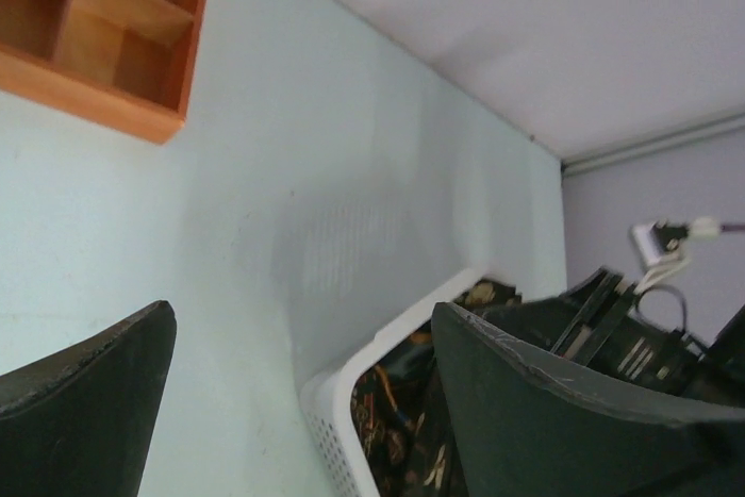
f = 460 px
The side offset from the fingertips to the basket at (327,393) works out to 0.7 inches right.
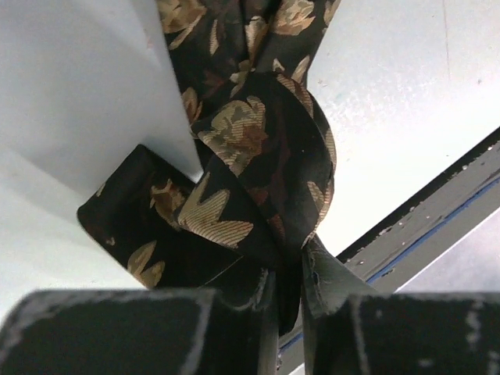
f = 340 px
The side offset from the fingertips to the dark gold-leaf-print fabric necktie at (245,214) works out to 0.5 inches left.
